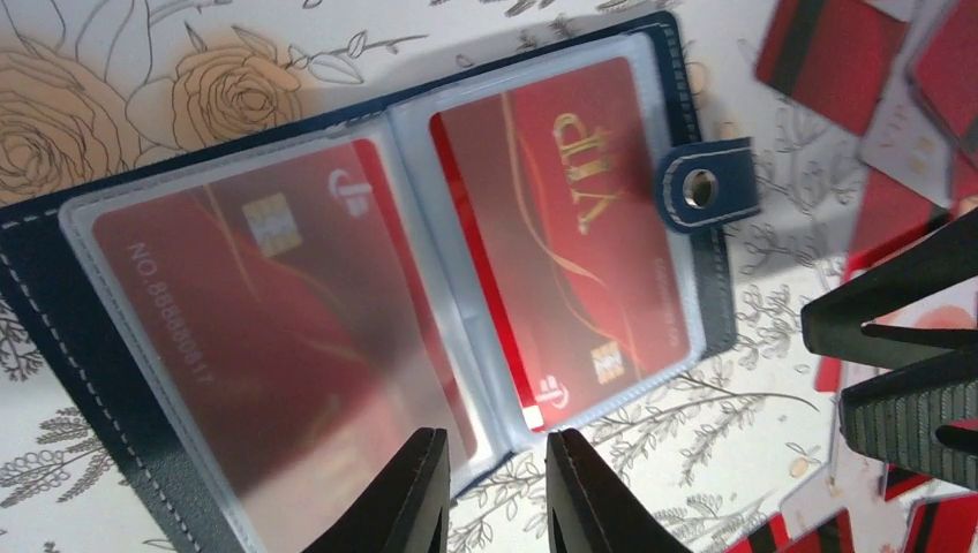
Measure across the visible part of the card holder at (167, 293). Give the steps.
Actual span ≈ 16.1 cm
Edges: (76, 401), (756, 198)
Span in pixels = √((756 − 76)² + (401 − 198)²) = 710 px
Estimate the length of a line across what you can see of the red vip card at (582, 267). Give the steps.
Actual span ≈ 8.5 cm
Edges: (526, 85), (621, 390)
Span in pixels = √((621 − 526)² + (390 − 85)²) = 319 px
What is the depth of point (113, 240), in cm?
8.5
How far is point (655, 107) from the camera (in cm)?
12.9
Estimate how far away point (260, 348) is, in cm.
9.7
